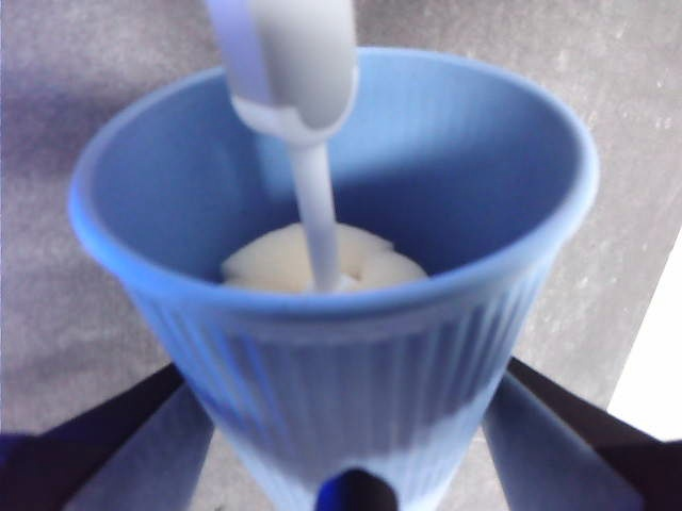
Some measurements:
Query: Find which of the surface at (311, 65) and the surface at (26, 18) lies farther from the camera.
Result: The surface at (26, 18).
Query: From this vantage point, how far off is the cup seen at (352, 373)?
Result: 6.2 centimeters.
Query: Along the viewing direction, how far away is the surface at (528, 128)?
Result: 9.2 centimeters.
Query: What is the distance between the camera and the surface at (323, 103)?
Result: 7.9 centimeters.
Query: Depth-wise, which is further back, the surface at (90, 435) or the surface at (380, 113)?
Result: The surface at (380, 113).
Query: How far away from the viewer does the surface at (14, 88) sit?
Result: 11.8 centimeters.
